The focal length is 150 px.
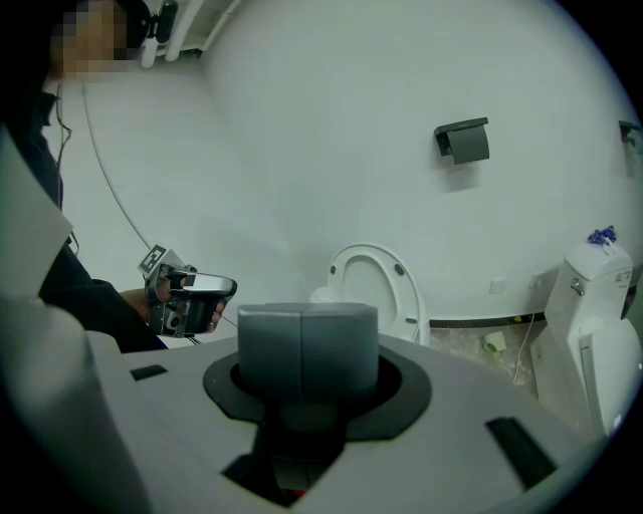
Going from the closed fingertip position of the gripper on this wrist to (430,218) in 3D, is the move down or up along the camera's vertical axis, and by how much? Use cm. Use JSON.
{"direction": "up", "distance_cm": 21.5}

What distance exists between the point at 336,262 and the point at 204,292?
0.474 meters

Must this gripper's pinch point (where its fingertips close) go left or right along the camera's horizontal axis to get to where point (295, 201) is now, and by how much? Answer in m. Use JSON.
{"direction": "left", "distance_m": 0.152}

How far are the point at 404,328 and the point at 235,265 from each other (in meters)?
0.926

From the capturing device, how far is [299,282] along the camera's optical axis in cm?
120.4

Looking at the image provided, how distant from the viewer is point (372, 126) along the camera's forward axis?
1.633ft

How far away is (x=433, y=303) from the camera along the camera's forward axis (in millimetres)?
763

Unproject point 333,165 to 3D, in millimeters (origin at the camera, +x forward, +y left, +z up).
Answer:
(677, -58, 443)

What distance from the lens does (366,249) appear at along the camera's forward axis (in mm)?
497

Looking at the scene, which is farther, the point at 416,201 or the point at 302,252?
the point at 302,252

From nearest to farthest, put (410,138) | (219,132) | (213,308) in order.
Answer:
(213,308), (410,138), (219,132)

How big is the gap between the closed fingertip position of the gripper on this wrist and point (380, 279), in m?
0.477

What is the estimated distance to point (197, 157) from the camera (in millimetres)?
689

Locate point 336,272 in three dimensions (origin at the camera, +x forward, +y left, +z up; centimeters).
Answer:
(61.3, -6.0, -7.1)

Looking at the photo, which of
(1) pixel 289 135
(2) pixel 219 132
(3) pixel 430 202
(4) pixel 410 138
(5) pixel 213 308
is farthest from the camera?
(2) pixel 219 132

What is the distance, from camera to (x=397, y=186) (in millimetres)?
580

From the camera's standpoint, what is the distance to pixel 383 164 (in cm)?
56.1

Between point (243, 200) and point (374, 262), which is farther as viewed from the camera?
point (243, 200)

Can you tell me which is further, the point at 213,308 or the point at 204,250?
the point at 204,250

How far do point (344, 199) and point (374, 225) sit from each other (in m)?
0.203

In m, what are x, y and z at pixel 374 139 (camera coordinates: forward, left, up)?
(0.523, -0.221, 0.487)

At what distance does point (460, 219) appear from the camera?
49.7 cm

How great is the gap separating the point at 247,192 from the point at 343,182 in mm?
674

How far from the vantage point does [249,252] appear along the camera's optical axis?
93.1 cm

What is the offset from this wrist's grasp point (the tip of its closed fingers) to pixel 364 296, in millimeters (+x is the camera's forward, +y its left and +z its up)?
(485, -181, -115)

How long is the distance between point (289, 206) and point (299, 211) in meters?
0.084

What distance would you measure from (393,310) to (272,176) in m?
1.002
